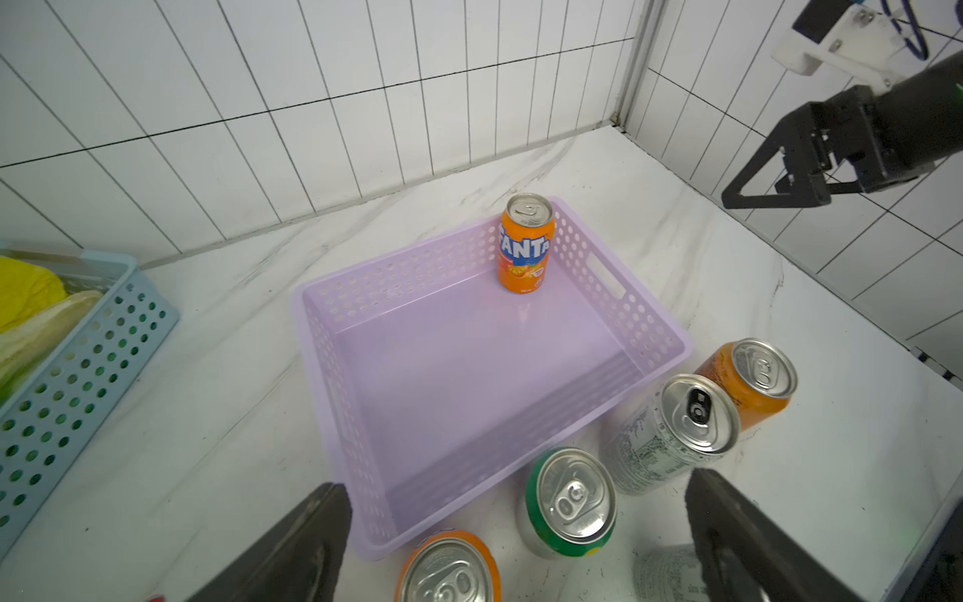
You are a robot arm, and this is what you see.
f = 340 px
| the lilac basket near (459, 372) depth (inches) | 15.1 |
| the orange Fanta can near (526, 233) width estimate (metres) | 0.057 |
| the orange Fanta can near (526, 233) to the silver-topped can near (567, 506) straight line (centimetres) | 24.7 |
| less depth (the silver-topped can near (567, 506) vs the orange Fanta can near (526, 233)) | silver-topped can |
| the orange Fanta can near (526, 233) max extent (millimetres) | 118 |
